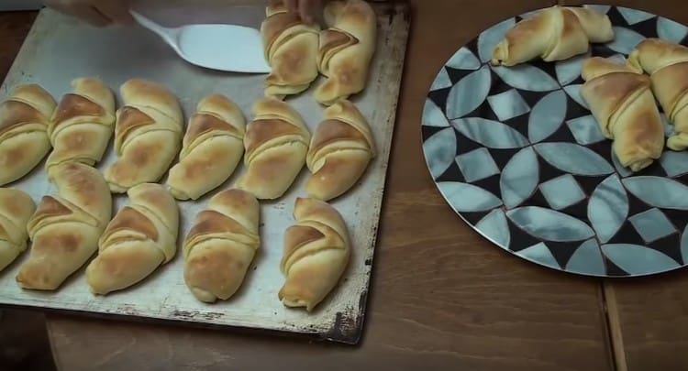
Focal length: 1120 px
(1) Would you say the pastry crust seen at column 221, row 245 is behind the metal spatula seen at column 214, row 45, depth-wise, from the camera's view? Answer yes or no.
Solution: No.
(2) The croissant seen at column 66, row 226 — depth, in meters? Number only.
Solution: 1.052
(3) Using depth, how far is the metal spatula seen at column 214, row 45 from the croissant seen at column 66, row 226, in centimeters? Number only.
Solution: 26.3
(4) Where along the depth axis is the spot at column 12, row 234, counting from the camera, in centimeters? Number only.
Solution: 106.4
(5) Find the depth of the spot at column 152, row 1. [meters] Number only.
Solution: 1.253
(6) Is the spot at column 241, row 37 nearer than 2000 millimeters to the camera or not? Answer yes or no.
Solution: Yes.
